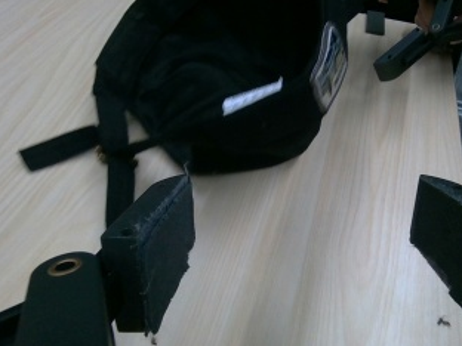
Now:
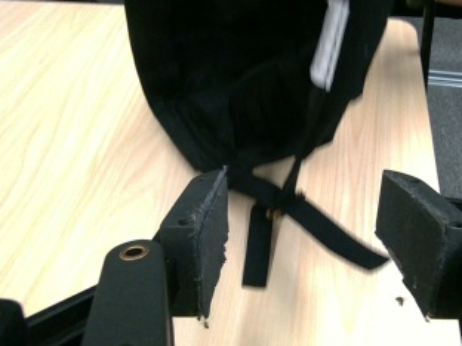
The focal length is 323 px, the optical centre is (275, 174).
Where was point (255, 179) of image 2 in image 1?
moved
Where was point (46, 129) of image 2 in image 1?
[34, 86]
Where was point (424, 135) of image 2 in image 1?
[453, 148]
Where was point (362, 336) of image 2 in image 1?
out of view
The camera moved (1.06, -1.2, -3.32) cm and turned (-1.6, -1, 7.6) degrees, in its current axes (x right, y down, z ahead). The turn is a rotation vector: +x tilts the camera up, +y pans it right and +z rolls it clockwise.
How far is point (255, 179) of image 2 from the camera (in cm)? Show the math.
Same point in image 1: it moved, so can't triangulate
Estimated depth ≈ 24.7 cm
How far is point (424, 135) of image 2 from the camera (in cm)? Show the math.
Same point in image 1: (453, 148)
Lens distortion: small
Corrected for the turn = (453, 148) rotated by (1.6, 1, -7.6) degrees = (455, 115)
Shift in x = 455 - 424 = 31 px
Pixels from centre = 455 - 275 = 180 px
Depth = (focal length × move right - pixels from centre × move ahead) / shift = (323 × 1.06 - 180 × (-3.32)) / 31 = (342.38 - (-597.6)) / 31 = 939.98 / 31 = 30.3 cm
